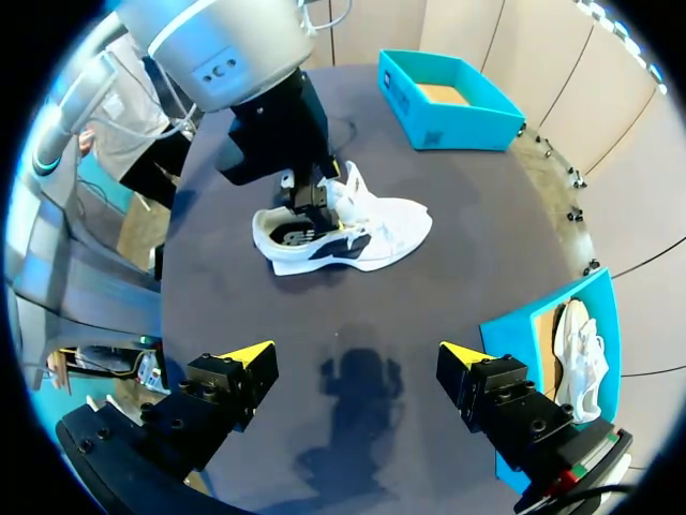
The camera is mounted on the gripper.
Q1. For my depth test, please say which of point (532, 233) and point (340, 130) is the farther object. Return JSON.
A1. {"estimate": "point (340, 130)"}

Q2. For my depth test, please say which of point (517, 235) and point (214, 336) is the farther object. Return JSON.
A2. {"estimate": "point (517, 235)"}

Q3. Not the pixel distance, the real one: how far is point (345, 307) from point (214, 336), in millimetres? A rough figure will do. Return JSON.
A3. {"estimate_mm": 256}

Q4. Point (381, 328) — depth, in millimetres? A rough figure will do. Return JSON.
A4. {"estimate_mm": 356}

Q5. Is point (357, 270) out past 550 mm from the camera? Return JSON.
A5. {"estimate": false}

Q6. Give me the depth of point (345, 307). I need it in millimetres. A rough figure will do. Return JSON.
A6. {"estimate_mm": 367}

Q7. Distance, point (532, 233) to point (381, 328), in millimetres? A rough figure will do. Return JSON.
A7. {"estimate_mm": 418}

